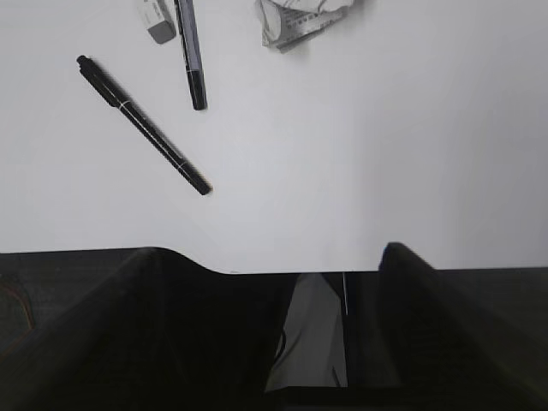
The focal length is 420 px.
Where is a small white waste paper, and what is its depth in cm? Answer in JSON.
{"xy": [289, 21], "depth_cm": 28.1}
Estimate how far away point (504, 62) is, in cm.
26.5
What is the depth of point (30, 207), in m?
0.346
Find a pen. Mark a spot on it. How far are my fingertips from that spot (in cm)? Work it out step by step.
Where the fingertips would meet: pixel (271, 277), depth ~ 12.1 cm
Pen: pixel (90, 70), depth ~ 30.9 cm
Forward = object depth - fingertip depth = 30.9 - 12.1 = 18.8 cm
Right of the fingertips ~ -13.4 cm
Down from the fingertips ~ -11.2 cm
Total distance = sqrt(forward**2 + right**2 + down**2) = sqrt(18.8**2 + (-13.4)**2 + (-11.2)**2) = 25.7 cm
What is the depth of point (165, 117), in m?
0.313
